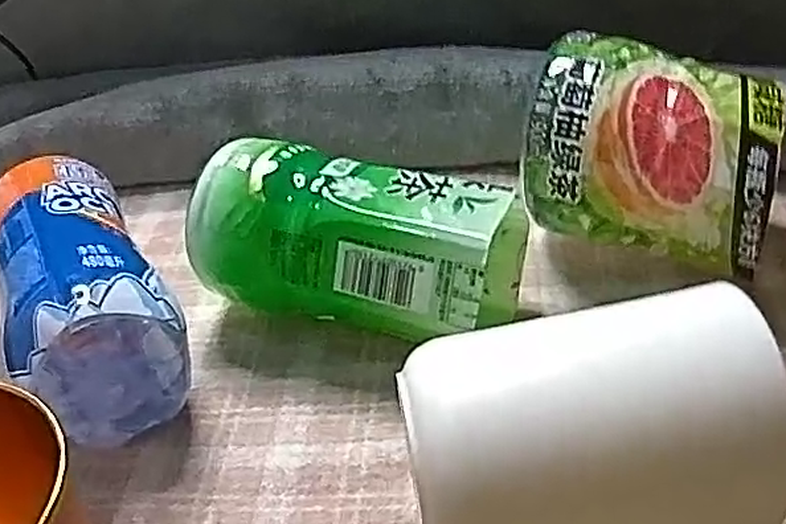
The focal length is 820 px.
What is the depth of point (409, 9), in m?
0.383
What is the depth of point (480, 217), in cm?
25.8
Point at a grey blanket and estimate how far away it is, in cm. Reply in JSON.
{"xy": [418, 103], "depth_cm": 36.8}
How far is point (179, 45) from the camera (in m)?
0.417
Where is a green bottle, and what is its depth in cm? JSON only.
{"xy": [294, 228], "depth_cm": 28.2}
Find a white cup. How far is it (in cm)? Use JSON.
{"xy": [639, 425], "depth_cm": 17.5}
